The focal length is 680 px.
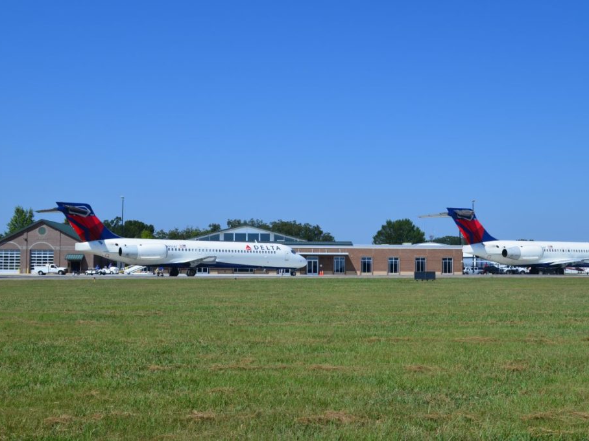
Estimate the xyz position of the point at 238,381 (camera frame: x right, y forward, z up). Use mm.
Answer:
(-802, 9669, -2302)

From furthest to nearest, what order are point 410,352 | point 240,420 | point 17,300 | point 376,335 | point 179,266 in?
point 179,266 > point 17,300 > point 376,335 > point 410,352 > point 240,420

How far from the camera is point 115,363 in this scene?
11137 mm

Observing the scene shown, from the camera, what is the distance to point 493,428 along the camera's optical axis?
23.6ft

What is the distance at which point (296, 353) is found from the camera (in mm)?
12305

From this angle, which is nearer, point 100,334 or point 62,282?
point 100,334

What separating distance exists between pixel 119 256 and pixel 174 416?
184 feet

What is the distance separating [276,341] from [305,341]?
0.59 metres

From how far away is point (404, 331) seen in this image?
15.8 m

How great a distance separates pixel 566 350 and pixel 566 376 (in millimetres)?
2836

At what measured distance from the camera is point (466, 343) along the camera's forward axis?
13.6m

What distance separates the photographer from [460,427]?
7.24m

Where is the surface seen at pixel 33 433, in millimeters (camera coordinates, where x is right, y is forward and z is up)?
(-2704, 7032, -2211)

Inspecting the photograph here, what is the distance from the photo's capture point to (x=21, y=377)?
10.0m

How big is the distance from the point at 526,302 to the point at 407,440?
21.5m

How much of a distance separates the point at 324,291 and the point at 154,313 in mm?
15084

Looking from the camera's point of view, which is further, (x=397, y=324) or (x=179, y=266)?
(x=179, y=266)

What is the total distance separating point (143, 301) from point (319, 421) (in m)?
19.9

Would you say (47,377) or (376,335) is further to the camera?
(376,335)

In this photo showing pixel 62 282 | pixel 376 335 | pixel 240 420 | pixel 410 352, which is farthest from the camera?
pixel 62 282

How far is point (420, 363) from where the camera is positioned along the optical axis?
11.1 m

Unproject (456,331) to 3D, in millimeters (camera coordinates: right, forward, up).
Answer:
(3826, 15899, -2623)

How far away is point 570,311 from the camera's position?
21763 mm
